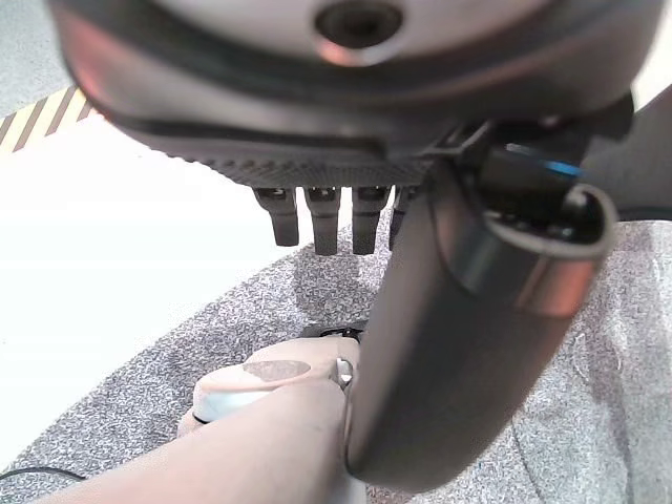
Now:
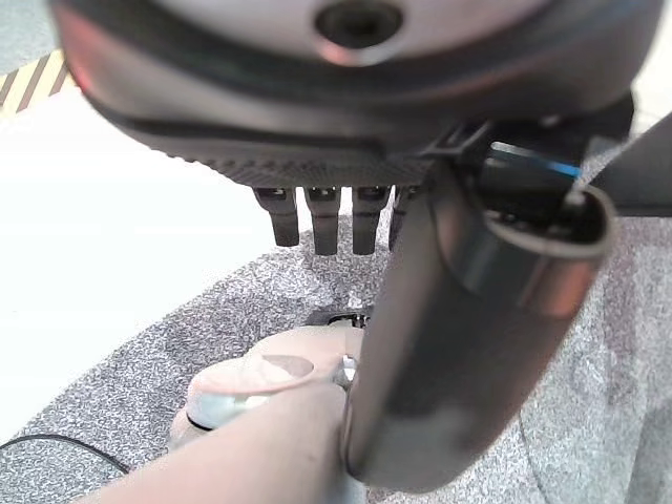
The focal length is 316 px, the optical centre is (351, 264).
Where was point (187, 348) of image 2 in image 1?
[179, 371]
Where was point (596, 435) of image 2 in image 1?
[589, 436]
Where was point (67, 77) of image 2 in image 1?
[63, 118]
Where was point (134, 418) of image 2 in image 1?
[127, 445]
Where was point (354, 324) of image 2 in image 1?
[345, 336]
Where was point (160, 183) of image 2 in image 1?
[152, 212]
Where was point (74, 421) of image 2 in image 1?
[65, 452]
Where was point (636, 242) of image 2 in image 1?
hidden
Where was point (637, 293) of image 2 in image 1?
[612, 294]
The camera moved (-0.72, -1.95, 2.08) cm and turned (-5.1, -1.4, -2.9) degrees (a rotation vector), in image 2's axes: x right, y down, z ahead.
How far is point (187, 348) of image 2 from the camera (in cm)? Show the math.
Same point in image 1: (179, 371)
Lens distortion: small
With the camera's turn undone = (179, 371) rotated by (5.1, 1.4, 2.9) degrees = (189, 331)
Parallax in y = 331 - 348 = -17 px
Pixels from centre = 331 - 264 = 67 px
Depth = (focal length * move down - pixels from centre * move ahead) / parallax = (316 * (-1.95) - 67 * 2.08) / (-17) = (-616.2 - 139.36) / (-17) = -755.56 / (-17) = 44.4 cm
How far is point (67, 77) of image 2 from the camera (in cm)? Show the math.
Same point in image 1: (63, 118)
Lens distortion: small
With the camera's turn undone = (63, 118) rotated by (5.1, 1.4, 2.9) degrees = (72, 71)
Parallax in y = 71 - 77 = -6 px, too small to triangulate
Depth: about 50.2 cm
